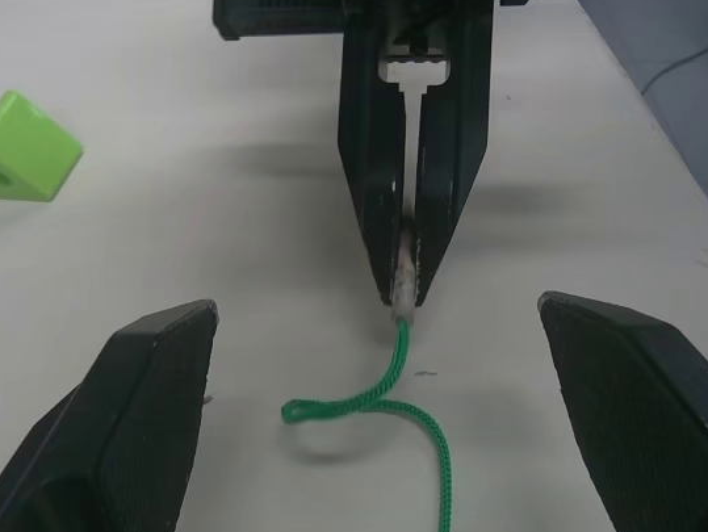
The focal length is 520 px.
Looking through the camera, the light green block at (22, 150) is about 7.2 in away.
The range from the camera to the surface at (310, 350) is 5.8 in.
Between the surface at (121, 457) and the surface at (79, 171), the one closer to the camera is the surface at (121, 457).
The real-world distance between the light green block at (22, 150) and the surface at (121, 457) is approximately 6.6 in.
The surface at (145, 390) is at a depth of 2.6 in.
By my estimate, the surface at (642, 317) is 3.2 in from the camera.
The camera is separated from the surface at (311, 300) by 6.1 in.
